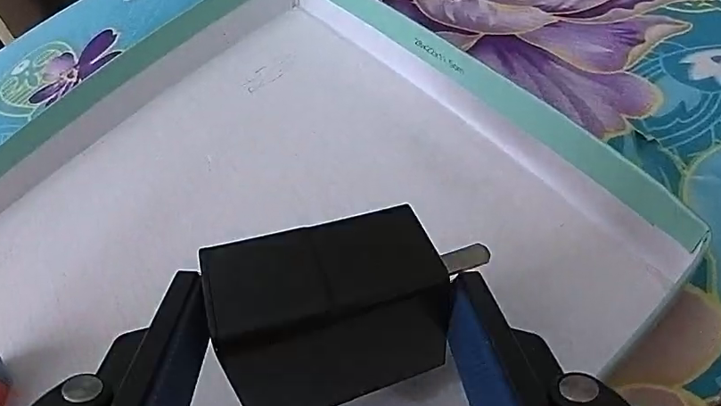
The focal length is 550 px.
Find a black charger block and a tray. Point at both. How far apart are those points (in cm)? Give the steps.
Black charger block: at (327, 313), depth: about 10.7 cm
Tray: at (288, 100), depth: about 23.4 cm
Difference in the image plane: about 5.5 cm
Depth difference = 23.4 - 10.7 = 12.7 cm
Distance = sqrt(difference in the image plane^2 + depth difference^2) = sqrt(5.5^2 + 12.7^2) = 13.8 cm
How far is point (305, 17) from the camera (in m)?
0.27
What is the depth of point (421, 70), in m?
0.21
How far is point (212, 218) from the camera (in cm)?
20.3
